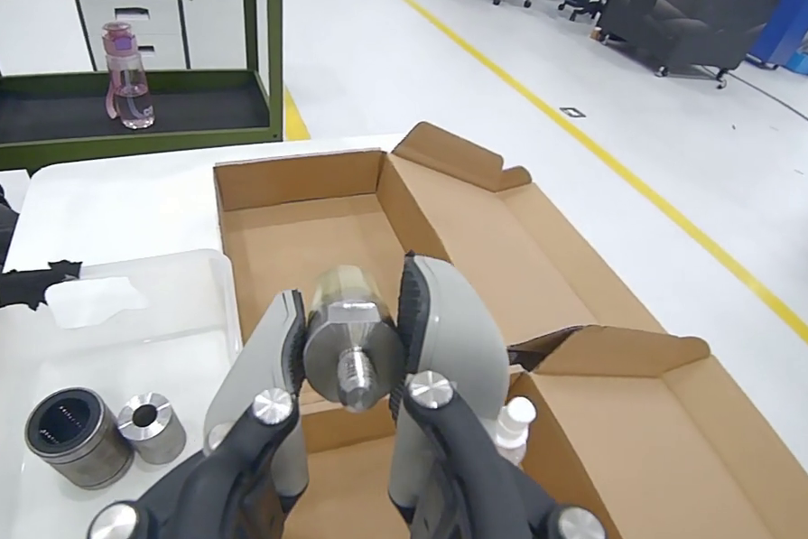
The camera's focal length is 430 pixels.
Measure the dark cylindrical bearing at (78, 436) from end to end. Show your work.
Physical size ≈ 8.1 cm
Edge pixels: (42, 400), (119, 477)
Size in the image = sqrt((119 - 42)^2 + (477 - 400)^2) = 109 px
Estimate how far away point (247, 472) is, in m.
0.078
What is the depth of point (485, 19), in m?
3.321
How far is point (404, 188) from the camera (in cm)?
51.4
